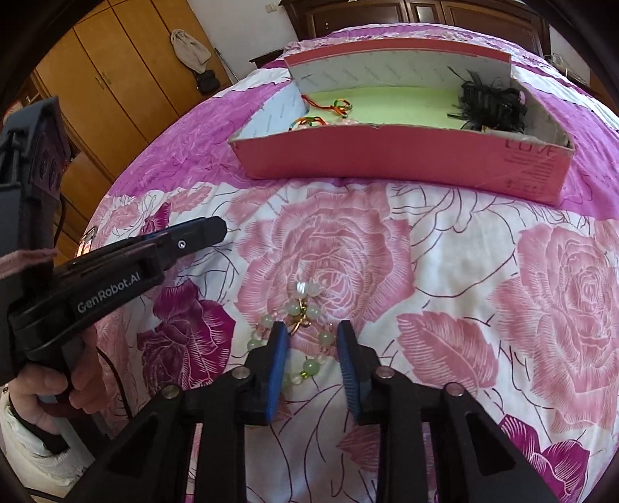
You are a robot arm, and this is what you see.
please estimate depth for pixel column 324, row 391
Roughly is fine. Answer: It's roughly 10 cm from the lens.
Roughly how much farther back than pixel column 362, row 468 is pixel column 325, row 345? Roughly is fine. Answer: That's about 4 cm.
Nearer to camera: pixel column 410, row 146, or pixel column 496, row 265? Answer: It's pixel column 496, row 265.
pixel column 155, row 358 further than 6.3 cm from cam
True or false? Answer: True.
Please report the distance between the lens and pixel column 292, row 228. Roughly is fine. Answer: It's 16 cm away.
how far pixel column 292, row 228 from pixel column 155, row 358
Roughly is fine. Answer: Roughly 13 cm in a straight line.
